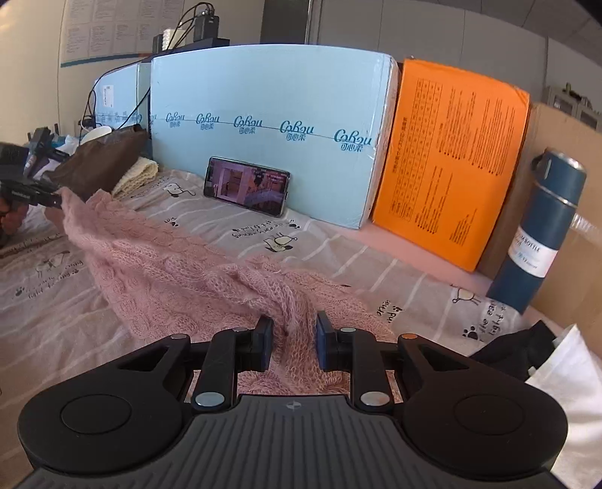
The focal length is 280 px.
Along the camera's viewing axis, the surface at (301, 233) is 41.0 centimetres out.
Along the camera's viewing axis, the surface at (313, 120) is 38.7 centimetres out.
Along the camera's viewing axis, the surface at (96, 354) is 18.0 centimetres out.
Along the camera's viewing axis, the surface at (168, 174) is 52.4 centimetres out.
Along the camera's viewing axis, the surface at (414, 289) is 31.4 centimetres out.
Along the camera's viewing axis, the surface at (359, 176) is 40.0 centimetres out.
